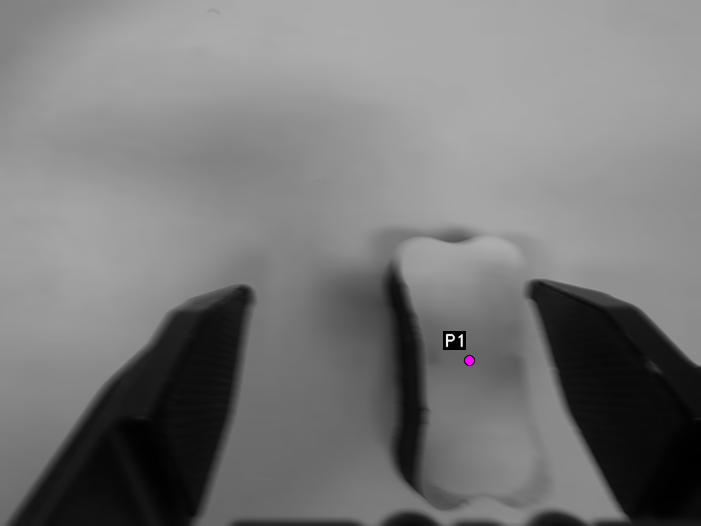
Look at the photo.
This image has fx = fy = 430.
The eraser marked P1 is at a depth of 115 millimeters.
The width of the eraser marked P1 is 35 millimeters.
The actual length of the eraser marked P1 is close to 67 millimeters.
